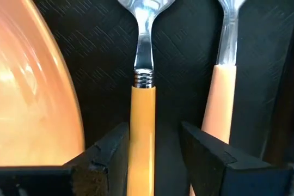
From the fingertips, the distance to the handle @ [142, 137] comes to 0.011 m.
